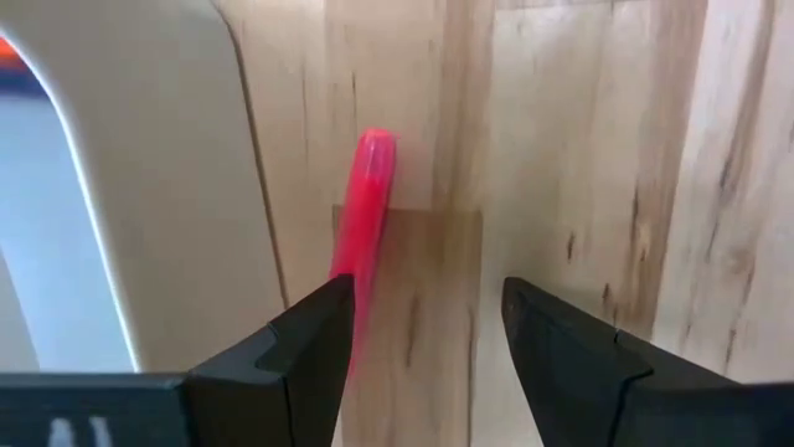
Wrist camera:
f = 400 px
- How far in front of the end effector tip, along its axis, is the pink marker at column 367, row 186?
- 1.0cm.
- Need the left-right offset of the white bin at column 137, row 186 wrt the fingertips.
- Left by 6.0cm.
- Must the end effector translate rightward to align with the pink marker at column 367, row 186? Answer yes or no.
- No.
